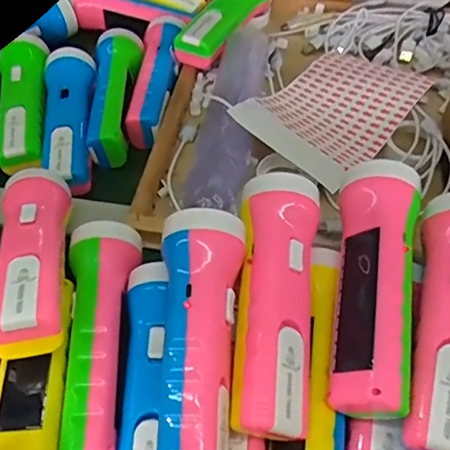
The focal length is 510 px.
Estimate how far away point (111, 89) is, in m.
0.489
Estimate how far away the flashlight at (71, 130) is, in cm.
48.2
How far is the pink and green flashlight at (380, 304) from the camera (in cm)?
31.7
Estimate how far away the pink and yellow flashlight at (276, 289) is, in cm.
31.3
